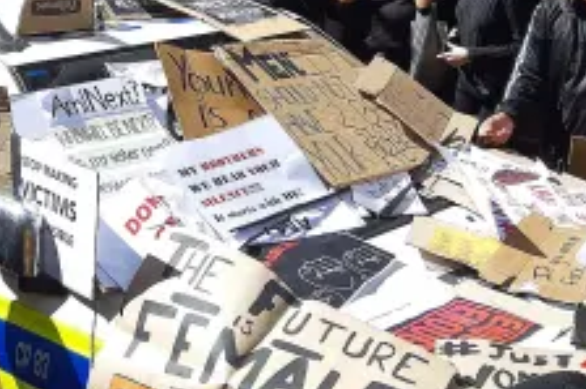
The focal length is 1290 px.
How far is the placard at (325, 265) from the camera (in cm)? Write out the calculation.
Endpoints: (259, 247), (379, 274)
True size ≈ 35.2 cm
Size in the image = √((379 - 259)² + (274 - 247)²) = 123 px
Depth = focal length · true size / size in the image = 1290 · 35.2 / 123 = 369.2 cm
